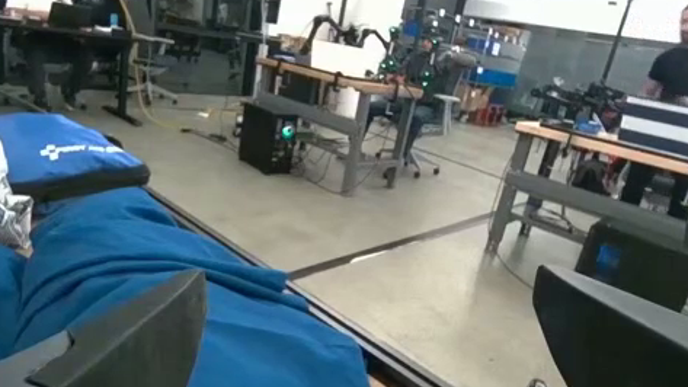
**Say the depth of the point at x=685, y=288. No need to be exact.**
2.2 m

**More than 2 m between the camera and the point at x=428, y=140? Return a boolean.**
true

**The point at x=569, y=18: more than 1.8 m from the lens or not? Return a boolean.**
true

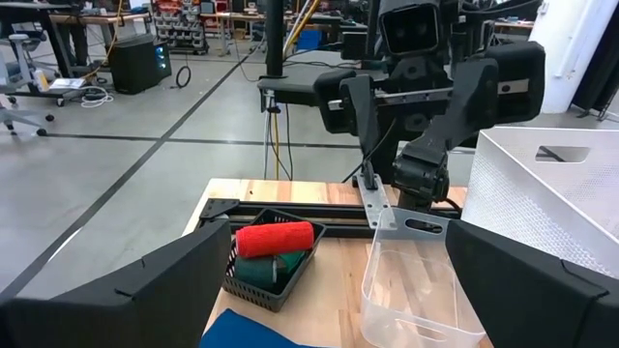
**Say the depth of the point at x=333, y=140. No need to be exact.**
2.9 m

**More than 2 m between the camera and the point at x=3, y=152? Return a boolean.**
true

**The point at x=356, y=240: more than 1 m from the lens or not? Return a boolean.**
false

